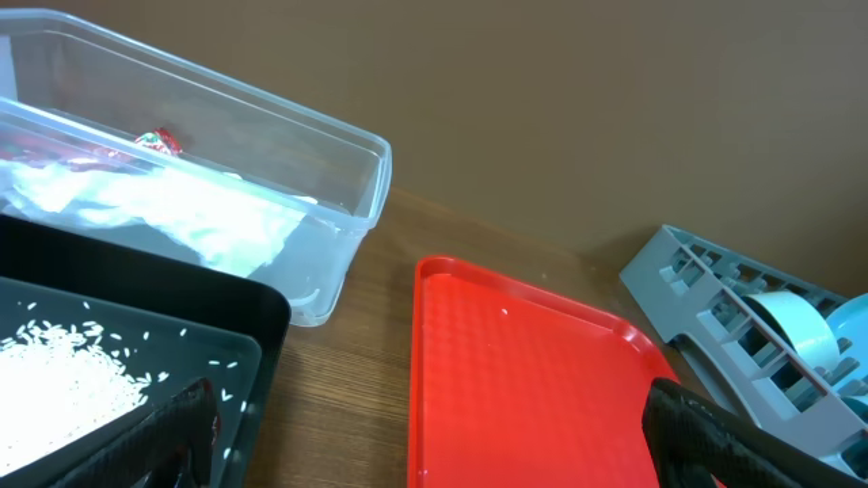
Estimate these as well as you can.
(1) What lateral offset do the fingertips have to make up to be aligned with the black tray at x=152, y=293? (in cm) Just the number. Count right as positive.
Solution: -18.3
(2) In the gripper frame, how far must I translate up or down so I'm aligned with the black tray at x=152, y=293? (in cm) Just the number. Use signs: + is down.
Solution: 8.0
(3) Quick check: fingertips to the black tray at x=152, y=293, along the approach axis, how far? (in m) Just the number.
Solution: 0.169
